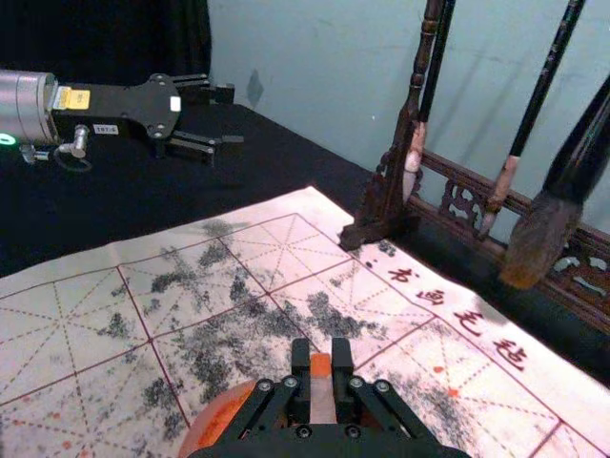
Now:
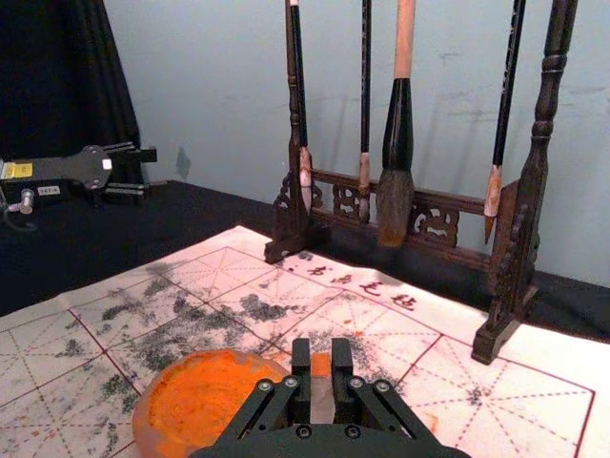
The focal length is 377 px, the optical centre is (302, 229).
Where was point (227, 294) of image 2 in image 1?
[292, 285]
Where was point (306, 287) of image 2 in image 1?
[386, 297]
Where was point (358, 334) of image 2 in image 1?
[452, 393]
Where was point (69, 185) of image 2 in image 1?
[129, 126]
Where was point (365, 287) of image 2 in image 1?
[461, 318]
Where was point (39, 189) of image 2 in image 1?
[95, 126]
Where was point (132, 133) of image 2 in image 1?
[204, 42]
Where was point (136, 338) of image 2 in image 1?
[186, 328]
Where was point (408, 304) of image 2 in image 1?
[516, 359]
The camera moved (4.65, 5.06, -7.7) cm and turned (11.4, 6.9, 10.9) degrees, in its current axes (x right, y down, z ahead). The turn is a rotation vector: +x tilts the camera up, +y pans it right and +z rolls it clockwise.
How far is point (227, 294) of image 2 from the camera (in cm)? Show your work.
Same point in image 1: (292, 285)
Lens distortion: small
With the camera's turn undone = (292, 285) rotated by (-11.4, -6.9, -10.9) degrees = (264, 371)
Shift in y = 371 - 294 = 77 px
Pixels from centre = 371 - 229 = 142 px
Depth = (focal length * move down - pixels from centre * move ahead) / shift = (377 * 5.06 - 142 * (-7.7)) / 77 = (1907.62 - (-1093.4)) / 77 = 3001.02 / 77 = 39.0 cm
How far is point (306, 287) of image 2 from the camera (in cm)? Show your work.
Same point in image 1: (386, 297)
Lens distortion: small
With the camera's turn undone = (386, 297) rotated by (-11.4, -6.9, -10.9) degrees = (362, 362)
Shift in y = 362 - 287 = 75 px
Pixels from centre = 362 - 229 = 133 px
Depth = (focal length * move down - pixels from centre * move ahead) / shift = (377 * 5.06 - 133 * (-7.7)) / 75 = (1907.62 - (-1024.1)) / 75 = 2931.72 / 75 = 39.1 cm
